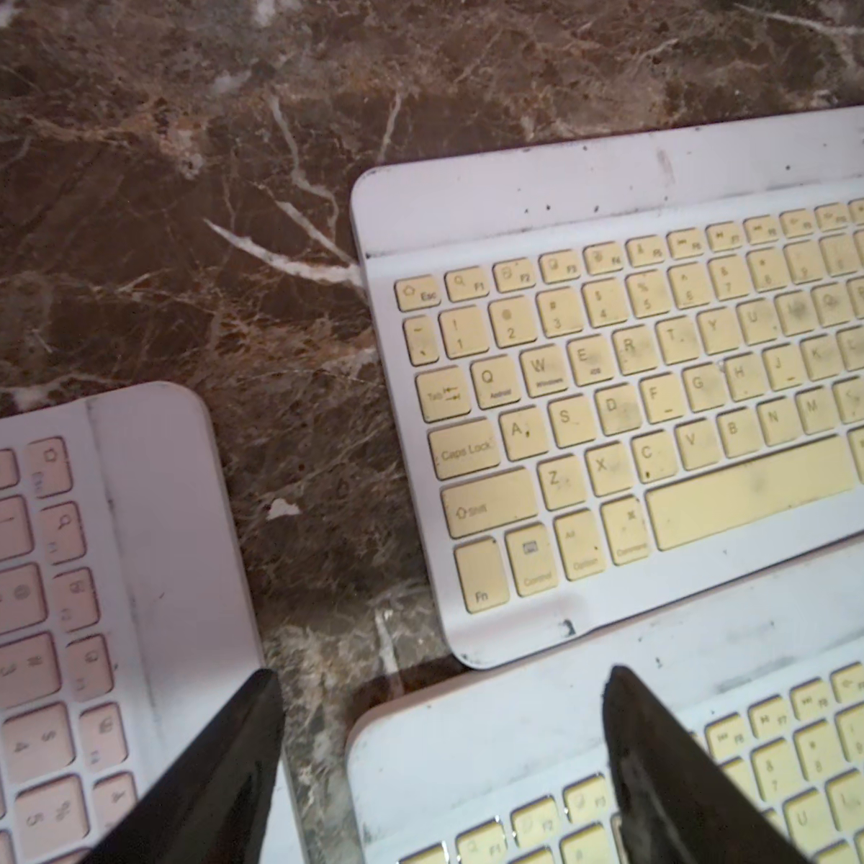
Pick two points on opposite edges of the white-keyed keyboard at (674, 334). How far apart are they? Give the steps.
True span ≈ 15.1 cm
Edges: (610, 139), (752, 569)
Span in pixels = sqrt((752 - 610)^2 + (569 - 139)^2) = 453 px
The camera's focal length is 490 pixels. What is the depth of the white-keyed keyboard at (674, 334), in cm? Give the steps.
Depth = focal length * true span / span in pixels = 490 * 15.1 / 453 = 16.3 cm
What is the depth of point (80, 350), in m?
0.138
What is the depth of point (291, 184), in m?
0.155
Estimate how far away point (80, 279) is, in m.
0.140
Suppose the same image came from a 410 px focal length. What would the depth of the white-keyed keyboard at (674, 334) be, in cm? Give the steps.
Depth = focal length * true span / span in pixels = 410 * 15.1 / 453 = 13.7 cm
